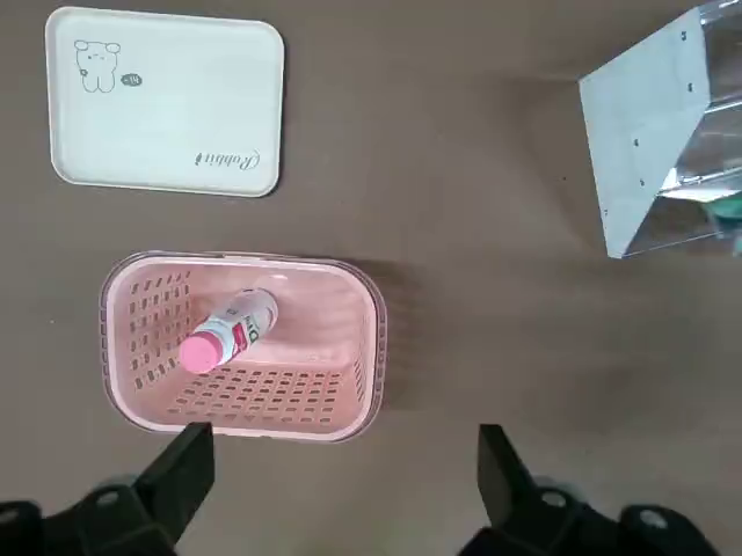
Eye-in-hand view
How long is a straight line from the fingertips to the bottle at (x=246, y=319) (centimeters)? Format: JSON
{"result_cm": 38}
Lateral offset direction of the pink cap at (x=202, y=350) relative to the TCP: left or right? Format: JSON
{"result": "left"}
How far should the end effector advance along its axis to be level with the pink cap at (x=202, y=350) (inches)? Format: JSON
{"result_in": 11}
